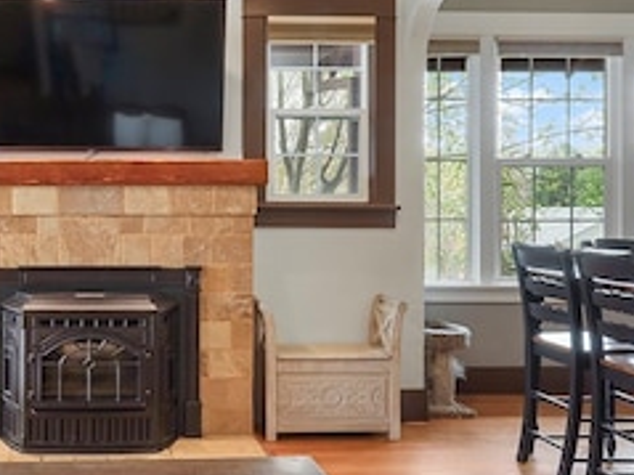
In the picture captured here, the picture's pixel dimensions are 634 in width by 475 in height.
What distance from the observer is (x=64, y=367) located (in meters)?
3.75

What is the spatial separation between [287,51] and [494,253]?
1.95 metres

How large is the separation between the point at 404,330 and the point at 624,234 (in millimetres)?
1869

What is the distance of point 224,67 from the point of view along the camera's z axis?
4380mm

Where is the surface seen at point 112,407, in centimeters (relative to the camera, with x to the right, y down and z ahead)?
(-99, 83, 383)

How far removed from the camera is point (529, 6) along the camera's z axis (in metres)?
5.59

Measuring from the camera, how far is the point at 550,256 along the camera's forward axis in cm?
407

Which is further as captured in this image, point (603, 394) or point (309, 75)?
point (309, 75)

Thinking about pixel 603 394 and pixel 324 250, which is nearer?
pixel 603 394

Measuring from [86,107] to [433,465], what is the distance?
245cm

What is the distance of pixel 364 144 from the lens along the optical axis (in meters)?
4.83

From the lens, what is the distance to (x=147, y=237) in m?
4.14

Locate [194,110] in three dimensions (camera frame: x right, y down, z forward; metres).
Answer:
(-0.66, -0.68, 4.28)

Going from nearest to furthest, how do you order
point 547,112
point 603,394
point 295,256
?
point 603,394, point 295,256, point 547,112

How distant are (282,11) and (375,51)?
1.90ft

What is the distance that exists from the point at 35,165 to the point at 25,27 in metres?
0.73

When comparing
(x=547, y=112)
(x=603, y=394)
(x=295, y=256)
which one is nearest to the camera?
(x=603, y=394)

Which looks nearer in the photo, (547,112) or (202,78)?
(202,78)

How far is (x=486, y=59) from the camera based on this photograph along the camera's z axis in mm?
5561

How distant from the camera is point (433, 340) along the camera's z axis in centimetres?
502

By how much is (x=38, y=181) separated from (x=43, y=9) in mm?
904

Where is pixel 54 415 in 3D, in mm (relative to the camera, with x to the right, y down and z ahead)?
(-1266, 868, 3742)

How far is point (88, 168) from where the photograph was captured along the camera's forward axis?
157 inches
